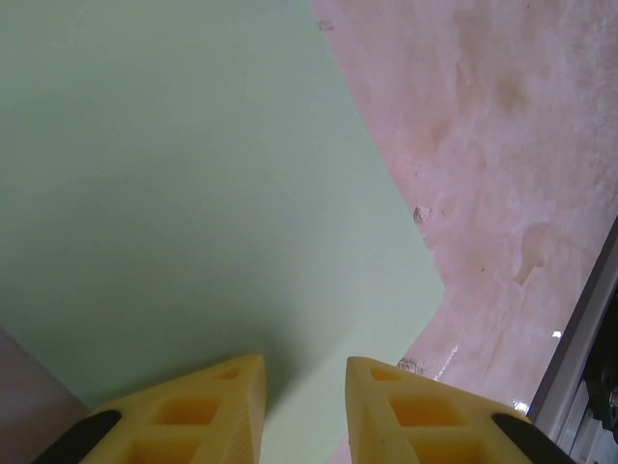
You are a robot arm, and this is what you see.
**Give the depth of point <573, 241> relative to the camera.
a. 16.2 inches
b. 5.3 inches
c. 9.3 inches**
c

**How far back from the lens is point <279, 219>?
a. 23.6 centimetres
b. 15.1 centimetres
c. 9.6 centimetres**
c

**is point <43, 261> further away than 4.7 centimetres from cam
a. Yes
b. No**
a

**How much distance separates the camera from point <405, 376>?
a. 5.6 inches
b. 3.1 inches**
b

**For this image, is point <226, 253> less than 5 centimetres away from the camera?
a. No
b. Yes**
a

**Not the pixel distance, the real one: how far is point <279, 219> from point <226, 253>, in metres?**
0.017 metres.

